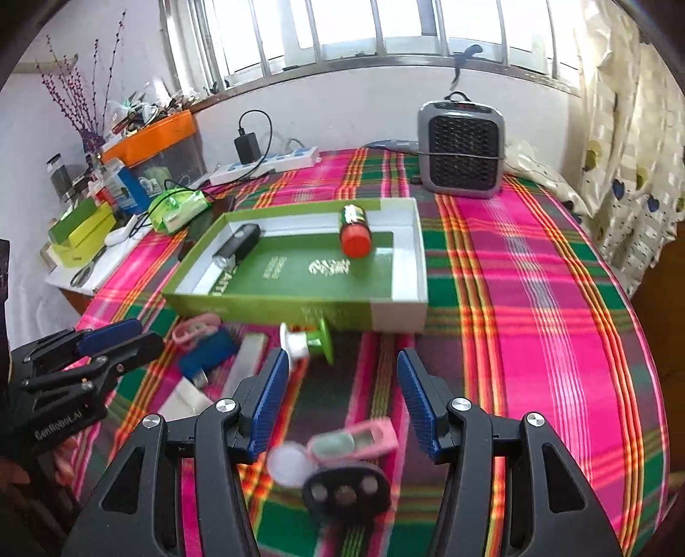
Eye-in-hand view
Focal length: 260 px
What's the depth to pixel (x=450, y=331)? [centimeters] Pixel (x=450, y=331) sits about 18.2 cm away.
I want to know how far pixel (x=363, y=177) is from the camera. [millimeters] Roughly 407 mm from the viewpoint.
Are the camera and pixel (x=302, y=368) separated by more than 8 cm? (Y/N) Y
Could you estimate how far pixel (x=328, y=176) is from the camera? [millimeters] Looks like 431 mm.
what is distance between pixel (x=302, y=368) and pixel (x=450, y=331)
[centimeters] They're about 11.2 cm apart.
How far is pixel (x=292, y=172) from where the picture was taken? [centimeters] Estimated at 47.6 cm.
